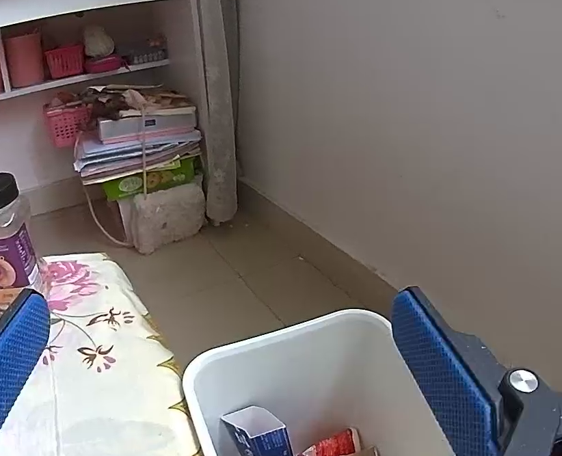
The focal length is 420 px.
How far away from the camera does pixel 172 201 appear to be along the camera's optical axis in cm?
103.8

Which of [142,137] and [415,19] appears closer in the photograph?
[415,19]

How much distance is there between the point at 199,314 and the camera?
34.13 inches

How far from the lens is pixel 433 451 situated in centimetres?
37.5

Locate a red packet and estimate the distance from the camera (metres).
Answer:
(329, 454), 0.505 metres

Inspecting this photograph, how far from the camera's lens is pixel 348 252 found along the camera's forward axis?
891mm

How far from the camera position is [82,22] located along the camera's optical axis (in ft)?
3.498

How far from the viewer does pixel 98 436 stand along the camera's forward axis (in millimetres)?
322

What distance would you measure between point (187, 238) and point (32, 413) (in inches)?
31.73

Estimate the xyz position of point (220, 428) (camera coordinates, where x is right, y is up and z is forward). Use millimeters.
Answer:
(-65, -242, 462)

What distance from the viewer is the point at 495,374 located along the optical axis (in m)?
0.077

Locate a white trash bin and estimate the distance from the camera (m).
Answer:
(257,361), 0.442 m

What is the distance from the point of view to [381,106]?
68.5cm

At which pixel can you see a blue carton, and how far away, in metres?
[259,437], 0.437 metres

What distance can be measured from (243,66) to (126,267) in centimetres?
60.7

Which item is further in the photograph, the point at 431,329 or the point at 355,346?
the point at 355,346

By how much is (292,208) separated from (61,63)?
76.3cm

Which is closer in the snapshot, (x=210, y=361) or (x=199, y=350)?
(x=210, y=361)

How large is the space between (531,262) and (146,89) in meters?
0.929

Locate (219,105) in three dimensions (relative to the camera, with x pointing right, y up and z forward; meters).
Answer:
(-0.148, 0.299, 0.994)
